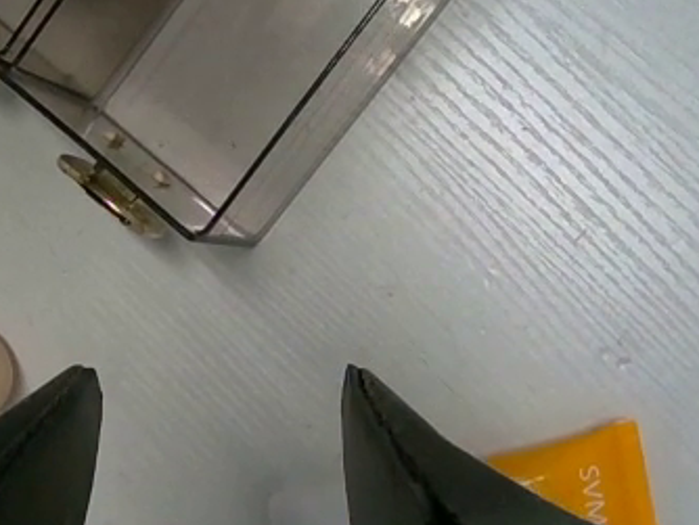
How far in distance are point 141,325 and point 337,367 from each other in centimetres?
7.2

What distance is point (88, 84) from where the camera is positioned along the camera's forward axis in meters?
0.290

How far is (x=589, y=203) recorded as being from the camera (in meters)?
0.267

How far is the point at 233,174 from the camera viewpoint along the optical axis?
0.283 m

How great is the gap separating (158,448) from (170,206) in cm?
9.2

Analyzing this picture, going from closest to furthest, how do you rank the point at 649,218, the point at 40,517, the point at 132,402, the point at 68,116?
the point at 40,517
the point at 68,116
the point at 649,218
the point at 132,402

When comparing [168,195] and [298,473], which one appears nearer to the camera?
[168,195]

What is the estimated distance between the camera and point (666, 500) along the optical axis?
0.261 meters

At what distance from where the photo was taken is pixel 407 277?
274 mm

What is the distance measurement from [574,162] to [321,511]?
13.6cm

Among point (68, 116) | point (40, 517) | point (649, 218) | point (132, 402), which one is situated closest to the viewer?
point (40, 517)

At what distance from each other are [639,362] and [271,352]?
0.117 m

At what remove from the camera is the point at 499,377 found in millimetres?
269

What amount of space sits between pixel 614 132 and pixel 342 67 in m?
0.089

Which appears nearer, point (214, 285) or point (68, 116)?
point (68, 116)

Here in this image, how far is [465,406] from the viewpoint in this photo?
0.270m

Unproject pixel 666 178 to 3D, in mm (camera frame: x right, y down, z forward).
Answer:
(96, -25, 264)

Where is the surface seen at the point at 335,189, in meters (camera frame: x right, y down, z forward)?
(-0.005, -0.024, 0.278)

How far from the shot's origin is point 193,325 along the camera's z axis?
284 mm

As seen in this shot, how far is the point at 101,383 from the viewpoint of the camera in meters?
0.288

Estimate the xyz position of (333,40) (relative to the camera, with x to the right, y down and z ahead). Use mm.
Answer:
(-6, -74, 280)

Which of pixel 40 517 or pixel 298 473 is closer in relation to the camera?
pixel 40 517

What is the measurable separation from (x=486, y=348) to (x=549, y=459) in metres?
0.039
